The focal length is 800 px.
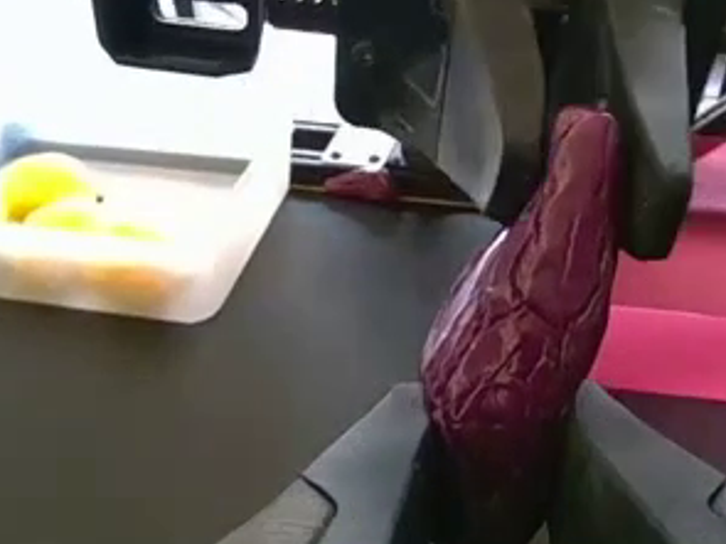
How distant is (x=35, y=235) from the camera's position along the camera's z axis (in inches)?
19.06

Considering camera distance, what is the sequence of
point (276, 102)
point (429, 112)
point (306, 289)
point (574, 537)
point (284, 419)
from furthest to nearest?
point (276, 102) → point (306, 289) → point (284, 419) → point (429, 112) → point (574, 537)

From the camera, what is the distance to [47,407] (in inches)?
17.83

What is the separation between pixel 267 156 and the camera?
56.0cm

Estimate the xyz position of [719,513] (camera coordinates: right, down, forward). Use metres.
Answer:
(0.030, 0.020, 0.065)

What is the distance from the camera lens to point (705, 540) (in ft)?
0.200

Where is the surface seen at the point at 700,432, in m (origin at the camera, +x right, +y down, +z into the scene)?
(0.179, 0.085, 0.410)

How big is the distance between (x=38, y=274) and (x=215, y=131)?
194 millimetres

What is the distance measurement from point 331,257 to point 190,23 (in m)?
0.365

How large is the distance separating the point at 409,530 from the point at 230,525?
339 millimetres

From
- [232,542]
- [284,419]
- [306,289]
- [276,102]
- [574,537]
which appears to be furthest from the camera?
[276,102]

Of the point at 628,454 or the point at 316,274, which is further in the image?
the point at 316,274

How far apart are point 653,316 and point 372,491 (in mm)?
348

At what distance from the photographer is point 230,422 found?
0.437 m

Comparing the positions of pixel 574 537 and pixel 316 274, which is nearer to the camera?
pixel 574 537

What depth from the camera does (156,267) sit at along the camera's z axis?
473 mm

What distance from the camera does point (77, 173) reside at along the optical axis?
0.559 meters

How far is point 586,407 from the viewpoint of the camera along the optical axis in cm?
9.2

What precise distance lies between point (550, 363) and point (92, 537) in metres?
0.346

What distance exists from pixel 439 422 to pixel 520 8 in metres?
0.069

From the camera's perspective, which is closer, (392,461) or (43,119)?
(392,461)

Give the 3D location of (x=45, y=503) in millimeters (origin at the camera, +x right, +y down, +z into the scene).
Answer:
(-155, 114, 401)

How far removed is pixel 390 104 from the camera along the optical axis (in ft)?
0.559
